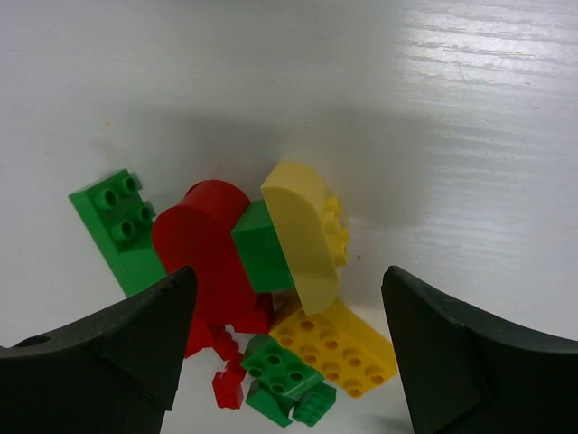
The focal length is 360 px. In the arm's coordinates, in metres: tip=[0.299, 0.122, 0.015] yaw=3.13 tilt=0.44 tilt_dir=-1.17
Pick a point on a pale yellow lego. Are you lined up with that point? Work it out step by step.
Pale yellow lego: pixel (303, 208)
Where the gripper would land: (289, 273)
Offset right in the image ≈ 0.007 m
Offset up in the image ≈ 0.031 m
Image right, in the arm's axes = (cos(yaw), sin(yaw)) = (cos(3.13), sin(3.13)) = (-1.000, 0.012)
Image up, in the arm's axes = (-sin(yaw), cos(yaw)) = (-0.012, -1.000)
Move = offset right × image right + offset up × image up = 0.007 × (-1.000, 0.012) + 0.031 × (-0.012, -1.000) = (-0.007, -0.031) m
New position = tip + move = (0.299, 0.122) + (-0.007, -0.031) = (0.292, 0.091) m
Length of the move = √((-0.007)² + (-0.031)²) = 0.032 m
Lined up (within 0.02 m)? 0.032 ≥ 0.02, so no
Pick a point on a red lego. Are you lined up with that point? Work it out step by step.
Red lego: pixel (191, 232)
Where the gripper would land: (289, 273)
Offset right in the image ≈ -0.040 m
Offset up in the image ≈ 0.018 m
Image right, in the arm's axes = (cos(yaw), sin(yaw)) = (cos(3.13), sin(3.13)) = (-1.000, 0.012)
Image up, in the arm's axes = (-sin(yaw), cos(yaw)) = (-0.012, -1.000)
Move = offset right × image right + offset up × image up = -0.040 × (-1.000, 0.012) + 0.018 × (-0.012, -1.000) = (0.040, -0.018) m
New position = tip + move = (0.299, 0.122) + (0.040, -0.018) = (0.339, 0.104) m
Length of the move = √(0.040² + (-0.018)²) = 0.044 m
Lined up (within 0.02 m)? 0.044 ≥ 0.02, so no
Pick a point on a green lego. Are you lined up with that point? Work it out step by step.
Green lego: pixel (111, 208)
Where the gripper would land: (289, 273)
Offset right in the image ≈ -0.081 m
Offset up in the image ≈ 0.023 m
Image right, in the arm's axes = (cos(yaw), sin(yaw)) = (cos(3.13), sin(3.13)) = (-1.000, 0.012)
Image up, in the arm's axes = (-sin(yaw), cos(yaw)) = (-0.012, -1.000)
Move = offset right × image right + offset up × image up = -0.081 × (-1.000, 0.012) + 0.023 × (-0.012, -1.000) = (0.081, -0.024) m
New position = tip + move = (0.299, 0.122) + (0.081, -0.024) = (0.380, 0.098) m
Length of the move = √(0.081² + (-0.024)²) = 0.084 m
Lined up (within 0.02 m)? 0.084 ≥ 0.02, so no
